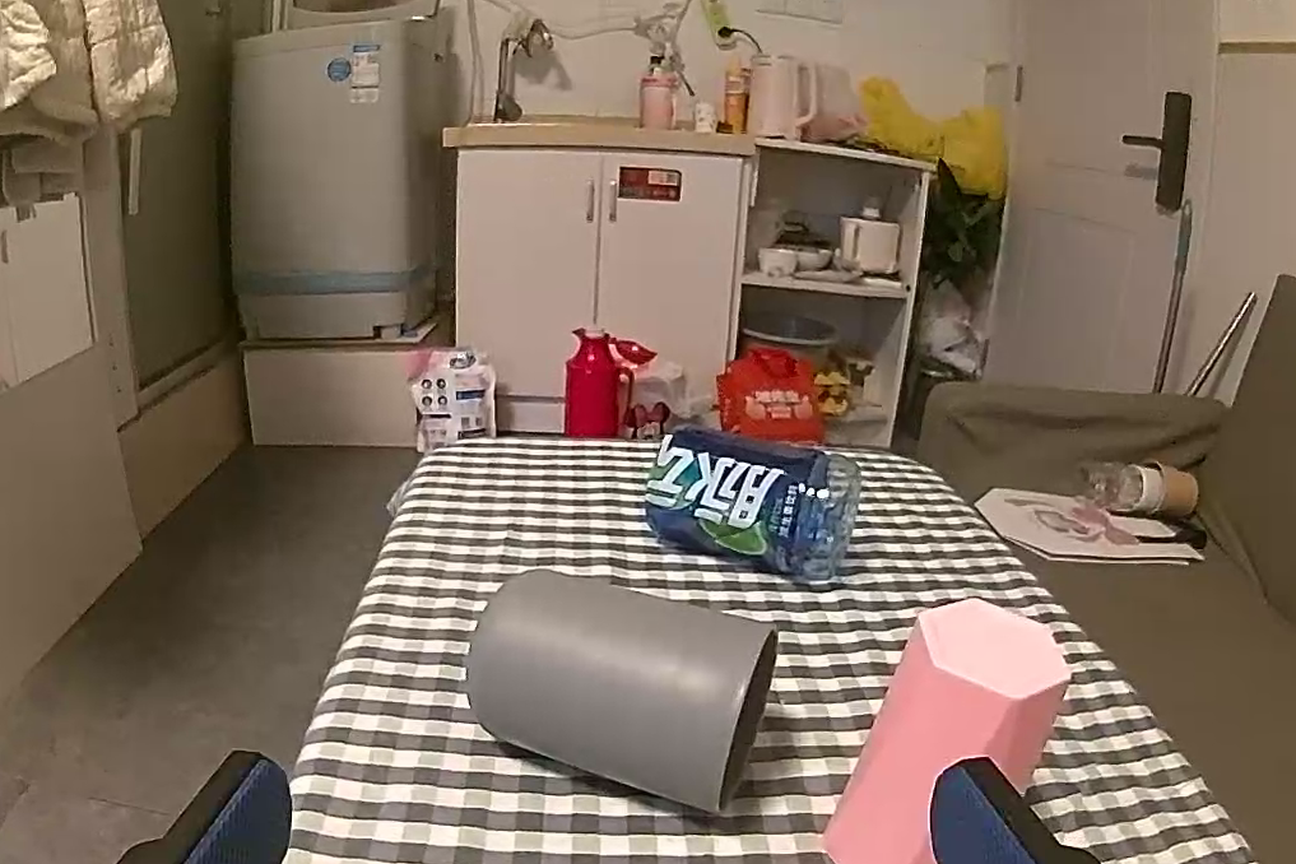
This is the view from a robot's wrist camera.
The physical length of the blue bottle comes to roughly 11.5 centimetres.
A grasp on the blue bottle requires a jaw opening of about 6.7 centimetres.
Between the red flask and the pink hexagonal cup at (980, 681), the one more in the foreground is the pink hexagonal cup.
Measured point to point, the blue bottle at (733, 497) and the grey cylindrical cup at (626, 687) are 18.8 centimetres apart.
